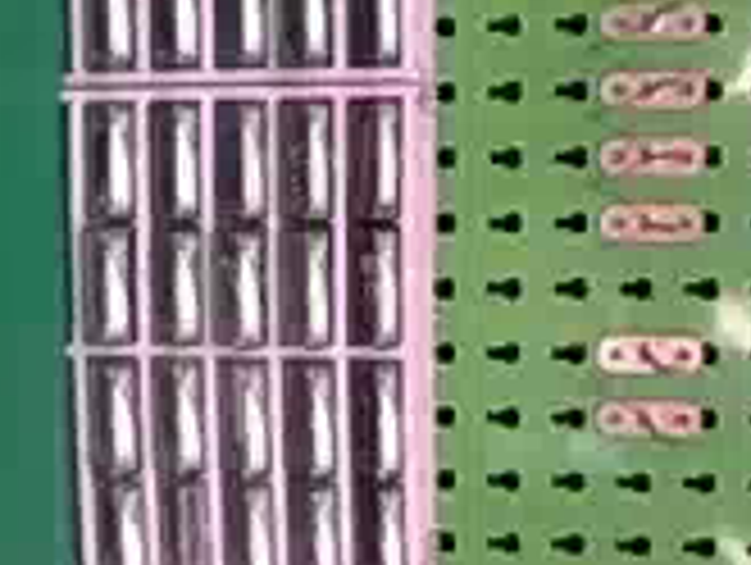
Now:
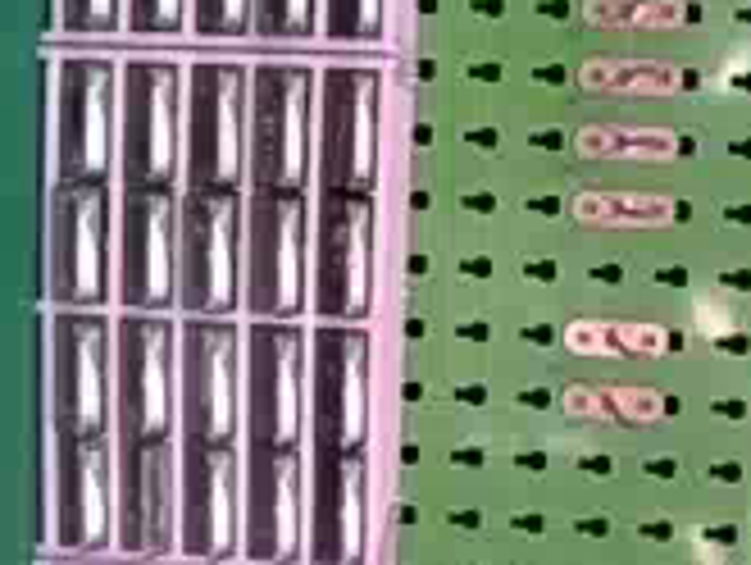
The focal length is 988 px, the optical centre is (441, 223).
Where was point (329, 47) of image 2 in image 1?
[350, 77]
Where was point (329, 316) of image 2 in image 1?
[361, 347]
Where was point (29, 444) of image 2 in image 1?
[65, 487]
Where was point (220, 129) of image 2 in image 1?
[245, 164]
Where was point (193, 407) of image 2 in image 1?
[228, 445]
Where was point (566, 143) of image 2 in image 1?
[591, 160]
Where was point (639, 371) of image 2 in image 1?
[674, 386]
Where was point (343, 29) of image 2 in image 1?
[363, 58]
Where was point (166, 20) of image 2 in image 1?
[185, 57]
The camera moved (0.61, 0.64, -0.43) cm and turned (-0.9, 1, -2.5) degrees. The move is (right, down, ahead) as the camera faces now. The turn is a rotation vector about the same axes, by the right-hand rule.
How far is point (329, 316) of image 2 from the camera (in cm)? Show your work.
Match in image 1: (361, 347)
Lens distortion: small
Without the rotation = (361, 347) rotated by (0.9, -1, 2.5) degrees = (339, 327)
Disparity in y = 327 − 316 = 11 px
Pixels from centre = 327 − 223 = 104 px
Depth = (focal length × move down − pixels from centre × move ahead) / disparity = (988 × 0.64 − 104 × (-0.43)) / 11 = (632.32 − (-44.72)) / 11 = 677.04 / 11 = 61.5 cm
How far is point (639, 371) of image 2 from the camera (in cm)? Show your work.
Match in image 1: (674, 386)
Lens distortion: small
Without the rotation = (674, 386) rotated by (0.9, -1, 2.5) degrees = (648, 379)
Disparity in x = 648 − 639 = 9 px, too small to triangulate
Estimated depth ≈ 75.3 cm
